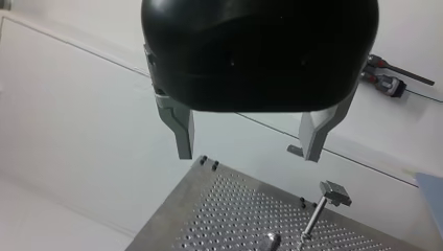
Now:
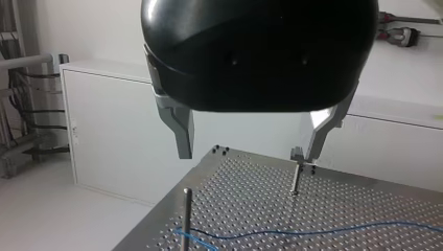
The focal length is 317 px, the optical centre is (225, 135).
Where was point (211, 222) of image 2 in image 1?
out of view
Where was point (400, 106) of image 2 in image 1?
[372, 153]
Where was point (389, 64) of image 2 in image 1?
[368, 109]
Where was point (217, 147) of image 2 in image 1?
[205, 159]
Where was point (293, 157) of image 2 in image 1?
[329, 194]
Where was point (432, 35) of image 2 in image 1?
[413, 91]
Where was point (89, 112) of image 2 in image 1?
[23, 78]
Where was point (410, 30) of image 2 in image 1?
[398, 81]
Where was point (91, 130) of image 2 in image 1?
[19, 101]
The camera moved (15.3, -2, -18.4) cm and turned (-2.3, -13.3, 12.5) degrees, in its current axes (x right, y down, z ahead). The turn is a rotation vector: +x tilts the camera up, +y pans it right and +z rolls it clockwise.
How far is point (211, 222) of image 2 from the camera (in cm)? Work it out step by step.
Same point in image 1: out of view, so can't triangulate
Depth by eye ~ 59.8 cm
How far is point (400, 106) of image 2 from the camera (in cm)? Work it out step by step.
Same point in image 1: (372, 153)
Lens distortion: small
With the camera's turn undone = (372, 153) rotated by (2.3, 13.3, -12.5) degrees = (473, 96)
Shift in x = 473 - 400 = 73 px
Pixels from centre = 473 - 225 = 248 px
Depth = (focal length * move right - pixels from centre * move ahead) / shift = (317 * 15.3 - 248 * (-18.4)) / 73 = (4850.1 - (-4563.2)) / 73 = 9413.3 / 73 = 128.9 cm
